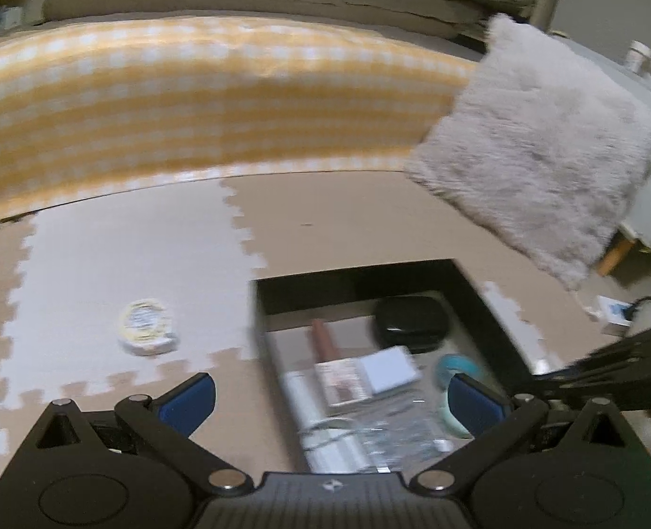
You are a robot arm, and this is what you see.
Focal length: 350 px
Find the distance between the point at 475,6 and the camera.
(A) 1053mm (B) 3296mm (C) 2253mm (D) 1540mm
D
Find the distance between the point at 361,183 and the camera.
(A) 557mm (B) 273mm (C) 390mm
A
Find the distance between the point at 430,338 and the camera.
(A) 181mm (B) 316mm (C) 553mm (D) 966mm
B
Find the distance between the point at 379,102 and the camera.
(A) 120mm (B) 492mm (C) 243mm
B
